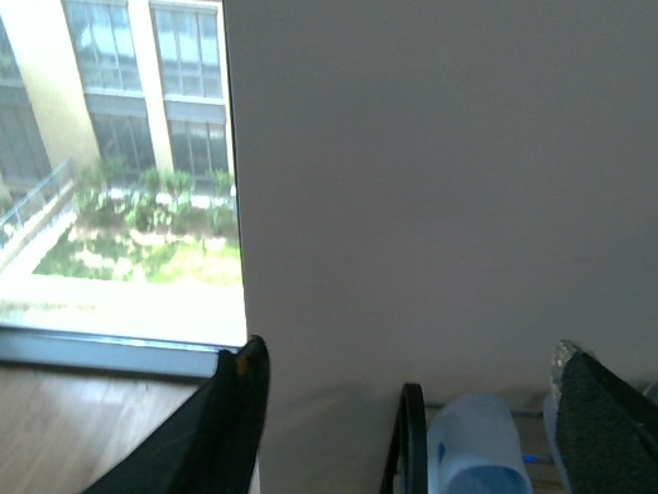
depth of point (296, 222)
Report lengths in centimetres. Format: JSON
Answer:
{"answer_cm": 50.3}
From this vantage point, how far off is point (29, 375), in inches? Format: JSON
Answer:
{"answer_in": 48.0}
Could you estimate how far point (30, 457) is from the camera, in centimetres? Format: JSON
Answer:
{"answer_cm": 103.1}
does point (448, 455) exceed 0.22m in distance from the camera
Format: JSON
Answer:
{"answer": true}
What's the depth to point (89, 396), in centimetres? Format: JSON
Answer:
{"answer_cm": 116.9}
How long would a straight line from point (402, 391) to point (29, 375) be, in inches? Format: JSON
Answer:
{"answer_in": 39.8}
